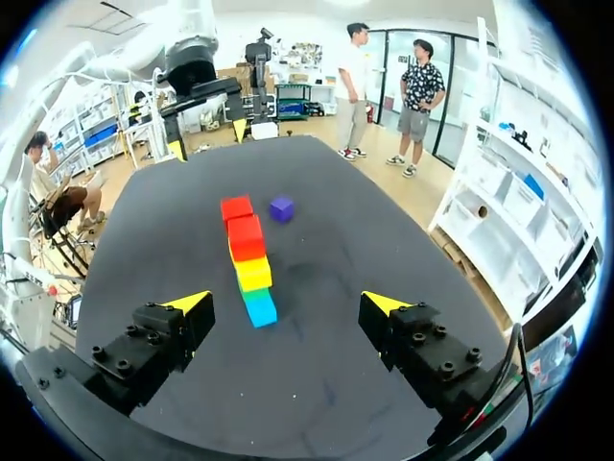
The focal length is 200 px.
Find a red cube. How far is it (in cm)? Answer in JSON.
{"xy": [246, 239], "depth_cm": 17.0}
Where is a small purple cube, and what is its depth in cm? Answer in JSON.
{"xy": [282, 206], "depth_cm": 34.6}
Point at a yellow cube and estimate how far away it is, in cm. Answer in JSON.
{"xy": [254, 276], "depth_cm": 18.1}
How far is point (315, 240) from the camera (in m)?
0.33
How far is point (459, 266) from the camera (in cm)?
109.8
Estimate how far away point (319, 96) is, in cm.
380.9
